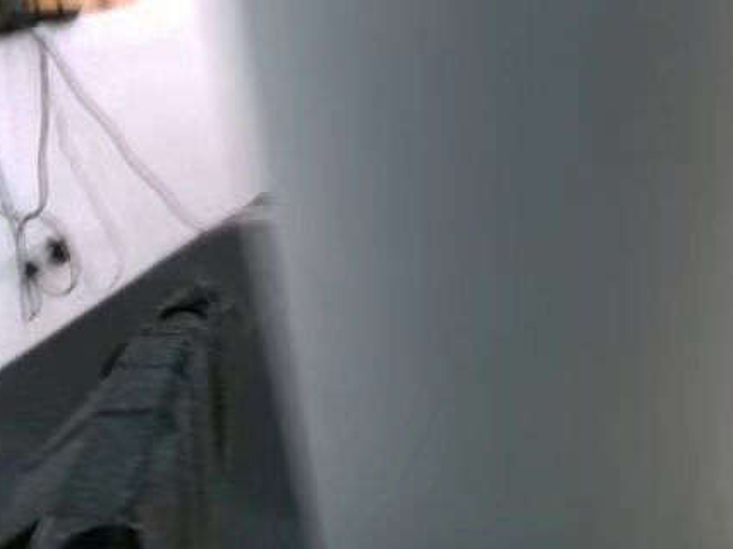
Input: how far away is the spot at pixel [40, 503] from the camera in this shot
Round it.
Output: The spot at pixel [40, 503] sits about 6 cm away.
Input: need distance the spot at pixel [208, 311] to the spot at pixel [134, 443]
Round it.
Output: It comes to 3 cm.
Input: Does the spot at pixel [105, 429] lie beyond 16 cm of the camera? Answer yes or no.
Output: no
Input: Along the viewing direction, how far away is the spot at pixel [208, 311]? Round it.
Output: 9 cm.
Input: Give the depth of the spot at pixel [134, 443] relative to the camera. Round it.
Output: About 7 cm from the camera.
